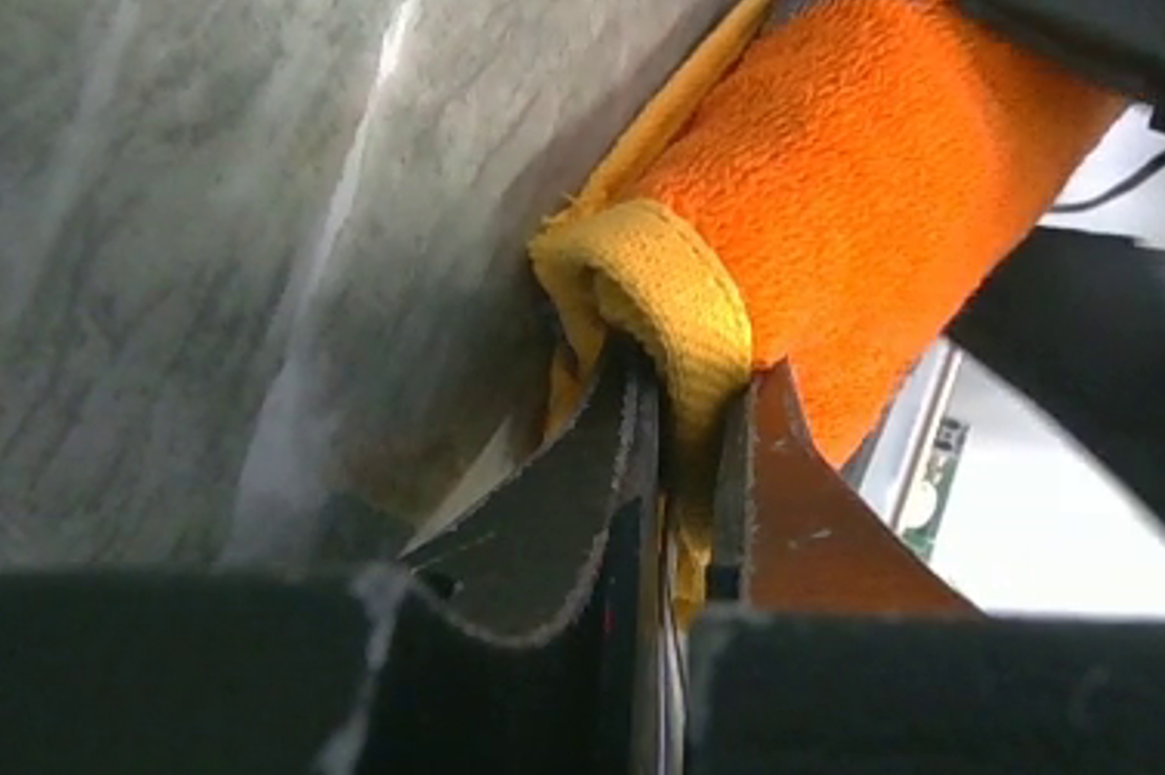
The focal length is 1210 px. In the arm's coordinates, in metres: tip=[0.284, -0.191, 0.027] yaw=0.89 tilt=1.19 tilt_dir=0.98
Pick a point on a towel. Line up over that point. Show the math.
Towel: at (857, 152)
Where the gripper would land: (569, 320)
Error right in the picture: about 0.029 m
Error up in the picture: about 0.013 m
Picture right, in the arm's axes = (cos(yaw), sin(yaw)) = (cos(0.89), sin(0.89)) = (0.629, 0.777)
Picture up, in the arm's axes = (-sin(yaw), cos(yaw)) = (-0.777, 0.629)
Move = error right * picture right + error up * picture up = 0.029 * (0.629, 0.777) + 0.013 * (-0.777, 0.629) = (0.008, 0.031) m
New position = tip + move = (0.284, -0.191) + (0.008, 0.031) = (0.292, -0.160) m
Length of the move = sqrt(0.008^2 + 0.031^2) = 0.032 m
Lined up to begin with (within 0.02 m)? 0.032 >= 0.02, so no
